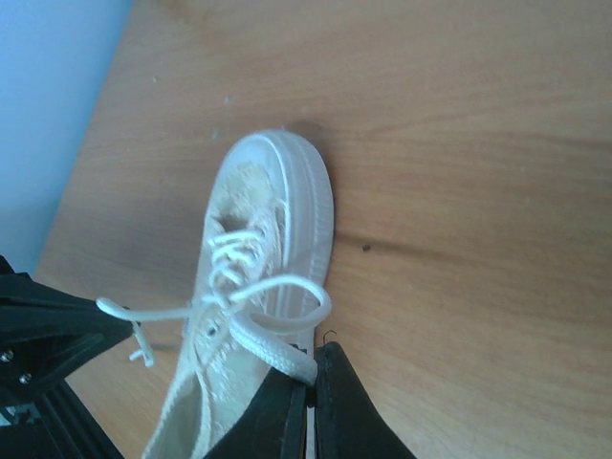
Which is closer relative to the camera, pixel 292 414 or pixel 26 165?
pixel 292 414

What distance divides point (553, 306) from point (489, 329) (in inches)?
1.18

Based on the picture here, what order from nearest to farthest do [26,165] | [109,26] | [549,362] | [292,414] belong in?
1. [292,414]
2. [549,362]
3. [26,165]
4. [109,26]

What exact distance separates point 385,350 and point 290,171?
4.81 inches

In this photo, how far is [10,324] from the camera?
0.656 feet

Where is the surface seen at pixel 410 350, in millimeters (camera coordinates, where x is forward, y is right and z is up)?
(204, 57, -67)

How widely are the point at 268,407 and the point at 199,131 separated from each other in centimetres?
39.3

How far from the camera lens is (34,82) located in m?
0.653

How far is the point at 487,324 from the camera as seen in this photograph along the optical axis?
0.184 meters

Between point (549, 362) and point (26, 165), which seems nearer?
point (549, 362)

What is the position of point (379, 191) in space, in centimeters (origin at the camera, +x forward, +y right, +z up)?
(24.4, 4.7, 2.4)

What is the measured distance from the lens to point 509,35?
21.4 centimetres

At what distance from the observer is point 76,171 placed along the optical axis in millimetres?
648

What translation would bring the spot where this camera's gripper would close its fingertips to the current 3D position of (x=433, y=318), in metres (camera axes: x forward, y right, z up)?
(0.106, 0.067, -0.015)

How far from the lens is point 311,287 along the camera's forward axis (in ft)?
0.669

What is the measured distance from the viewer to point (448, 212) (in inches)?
8.30

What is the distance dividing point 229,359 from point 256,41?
32.3 centimetres

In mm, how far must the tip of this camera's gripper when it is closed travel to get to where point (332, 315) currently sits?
149

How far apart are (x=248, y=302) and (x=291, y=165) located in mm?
90

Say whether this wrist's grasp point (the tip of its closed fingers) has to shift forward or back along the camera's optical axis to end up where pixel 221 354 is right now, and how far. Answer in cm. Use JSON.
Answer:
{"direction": "forward", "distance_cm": 10.4}

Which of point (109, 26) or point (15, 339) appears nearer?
point (15, 339)

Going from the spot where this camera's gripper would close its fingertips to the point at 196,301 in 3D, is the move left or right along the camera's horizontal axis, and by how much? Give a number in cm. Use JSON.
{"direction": "left", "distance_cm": 7.0}

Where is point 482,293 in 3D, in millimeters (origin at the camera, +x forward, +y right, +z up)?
(189, 89, -33)

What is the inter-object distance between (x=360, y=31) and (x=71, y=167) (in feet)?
2.120

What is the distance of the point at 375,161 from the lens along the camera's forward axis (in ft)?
0.825

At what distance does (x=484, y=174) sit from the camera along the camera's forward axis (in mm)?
204

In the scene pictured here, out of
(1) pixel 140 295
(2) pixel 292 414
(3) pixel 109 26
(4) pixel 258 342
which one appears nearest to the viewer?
(2) pixel 292 414
